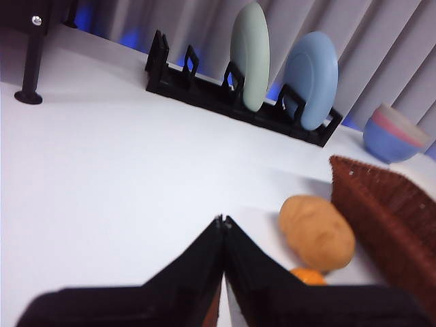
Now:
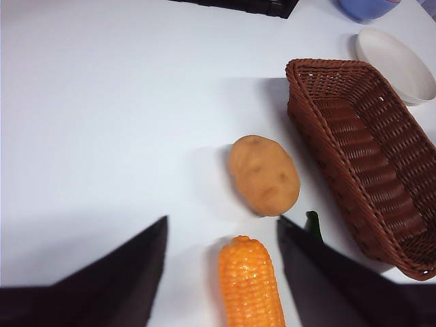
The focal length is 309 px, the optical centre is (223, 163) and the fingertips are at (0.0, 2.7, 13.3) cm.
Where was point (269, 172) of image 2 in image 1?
[323, 218]
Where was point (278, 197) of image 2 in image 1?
[334, 242]
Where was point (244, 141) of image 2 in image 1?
[296, 196]
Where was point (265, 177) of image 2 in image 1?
[319, 220]
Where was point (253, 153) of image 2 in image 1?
[306, 201]
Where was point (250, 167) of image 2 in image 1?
[303, 214]
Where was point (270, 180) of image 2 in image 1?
[325, 225]
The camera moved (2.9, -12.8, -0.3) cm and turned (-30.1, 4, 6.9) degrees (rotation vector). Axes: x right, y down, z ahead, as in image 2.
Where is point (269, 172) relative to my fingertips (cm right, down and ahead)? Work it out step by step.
Same point in image 1: (323, 218)
Lens distortion: small
Corrected for the turn = (323, 218) rotated by (30.1, -4, -6.9) degrees = (300, 39)
Parallax in y = 39 - 172 = -133 px
Pixels from centre = 39 - 163 = -124 px
Depth = (focal length * move down - pixels from centre * move ahead) / parallax = (309 * (-12.8) - (-124) * (-0.3)) / (-133) = (-3955.2 - 37.2) / (-133) = -3992.4 / (-133) = 30.0 cm
Right of the camera = (x - centre x) * depth / focal length = (269 - 223) * 30.0 / 309 = 4.5 cm
Down from the camera = (y - centre y) * depth / focal length = (172 - 163) * 30.0 / 309 = 0.9 cm
Offset = (right, down, depth) - fingertips = (4.5, 0.9, 30.0) - (0.0, 2.7, 13.3) = (4.5, -1.8, 16.7) cm
Is that point where the fingertips would close? no
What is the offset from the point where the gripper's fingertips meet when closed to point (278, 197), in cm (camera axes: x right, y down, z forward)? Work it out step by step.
Same point in image 1: (334, 242)
Lens distortion: small
Corrected for the turn = (334, 242) rotated by (30.1, -4, -6.9) degrees = (310, 63)
Parallax in y = 63 - 197 = -134 px
Pixels from centre = 63 - 163 = -100 px
Depth = (focal length * move down - pixels from centre * move ahead) / parallax = (309 * (-12.8) - (-100) * (-0.3)) / (-134) = (-3955.2 - 30) / (-134) = -3985.2 / (-134) = 29.7 cm
Right of the camera = (x - centre x) * depth / focal length = (278 - 223) * 29.7 / 309 = 5.3 cm
Down from the camera = (y - centre y) * depth / focal length = (197 - 163) * 29.7 / 309 = 3.3 cm
Offset = (right, down, depth) - fingertips = (5.3, 3.3, 29.7) - (0.0, 2.7, 13.3) = (5.3, 0.6, 16.4) cm
Is that point where the fingertips would close? no
